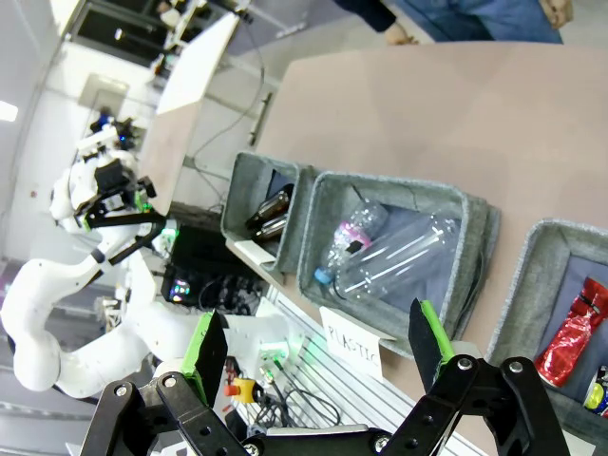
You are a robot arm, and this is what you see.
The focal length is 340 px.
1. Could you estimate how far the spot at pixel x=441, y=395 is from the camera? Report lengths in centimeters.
Approximately 8.2 cm.
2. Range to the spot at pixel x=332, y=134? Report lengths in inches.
Approximately 28.6 in.
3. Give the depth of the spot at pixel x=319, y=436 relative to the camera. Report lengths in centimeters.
Approximately 7.7 cm.
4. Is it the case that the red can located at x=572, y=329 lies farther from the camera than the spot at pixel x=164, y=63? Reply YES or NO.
NO.
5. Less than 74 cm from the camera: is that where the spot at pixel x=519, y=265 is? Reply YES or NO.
YES.
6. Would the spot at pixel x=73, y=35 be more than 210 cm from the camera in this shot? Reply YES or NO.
YES.
